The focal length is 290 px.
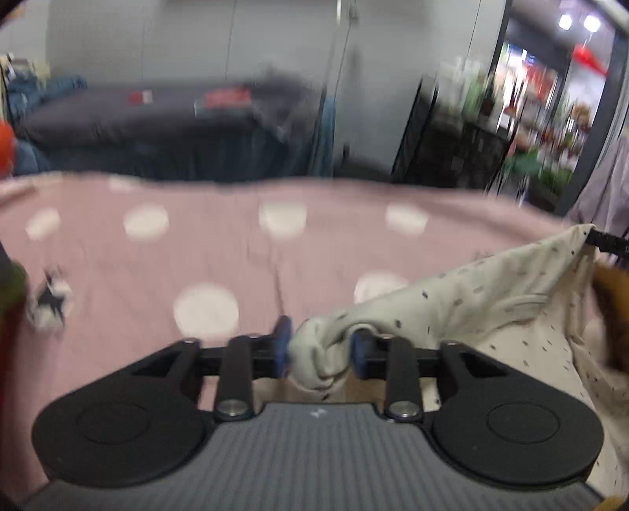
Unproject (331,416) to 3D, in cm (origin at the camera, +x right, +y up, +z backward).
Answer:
(0.3, -3.6, -5.7)

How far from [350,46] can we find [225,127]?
81.9 centimetres

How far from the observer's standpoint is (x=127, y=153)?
773mm

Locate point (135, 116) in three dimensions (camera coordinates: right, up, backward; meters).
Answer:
(-0.591, 0.440, -0.737)

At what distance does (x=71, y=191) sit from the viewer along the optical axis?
0.36 m

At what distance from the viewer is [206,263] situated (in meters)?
0.31

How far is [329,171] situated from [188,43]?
3.537 feet

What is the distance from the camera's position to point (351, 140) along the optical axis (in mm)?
1391

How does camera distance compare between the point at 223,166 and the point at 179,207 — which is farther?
the point at 223,166

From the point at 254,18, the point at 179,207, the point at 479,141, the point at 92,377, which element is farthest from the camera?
the point at 254,18

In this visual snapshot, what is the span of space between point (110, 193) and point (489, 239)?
2.006ft

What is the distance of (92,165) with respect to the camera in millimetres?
787

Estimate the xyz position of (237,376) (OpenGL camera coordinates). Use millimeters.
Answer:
(-22, -35, -73)

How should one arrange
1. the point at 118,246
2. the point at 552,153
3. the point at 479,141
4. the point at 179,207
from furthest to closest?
the point at 552,153 → the point at 479,141 → the point at 179,207 → the point at 118,246

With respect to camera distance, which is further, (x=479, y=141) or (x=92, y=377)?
(x=479, y=141)

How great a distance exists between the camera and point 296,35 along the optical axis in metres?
1.09

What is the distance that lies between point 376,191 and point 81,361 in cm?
47.2

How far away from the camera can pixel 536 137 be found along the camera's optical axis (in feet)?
10.01

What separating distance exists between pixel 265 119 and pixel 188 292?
0.60 metres

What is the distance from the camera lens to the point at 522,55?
104.88 inches

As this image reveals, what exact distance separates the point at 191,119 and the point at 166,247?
0.57 m

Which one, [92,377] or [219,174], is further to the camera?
[219,174]

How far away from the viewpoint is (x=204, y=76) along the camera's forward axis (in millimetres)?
1243
